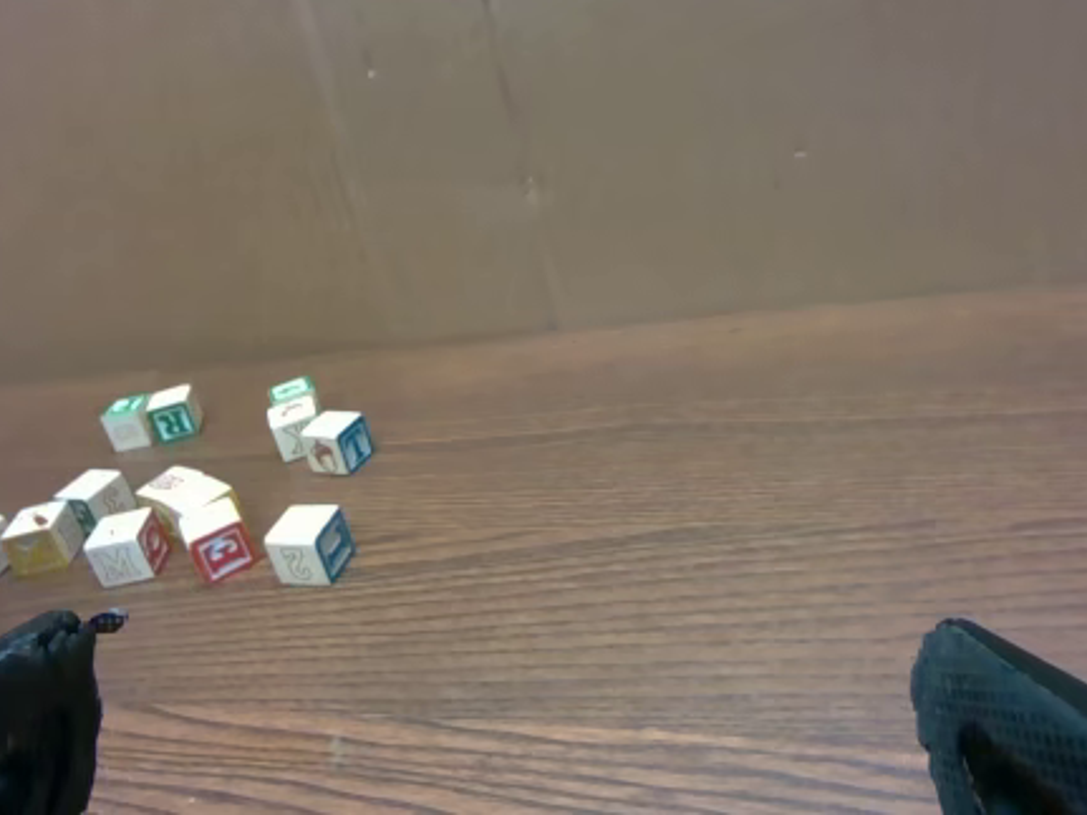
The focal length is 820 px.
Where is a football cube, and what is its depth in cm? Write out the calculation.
Location: (339, 440)
Edges: (306, 442), (372, 442)
Apparent size = 372 - 306 = 66 px
Physical size ≈ 4.1 cm
Depth = focal length × physical size / apparent size = 820 × 4.1 / 66 = 50.9 cm
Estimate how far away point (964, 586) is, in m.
0.332
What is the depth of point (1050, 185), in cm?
53.0
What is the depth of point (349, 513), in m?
0.478
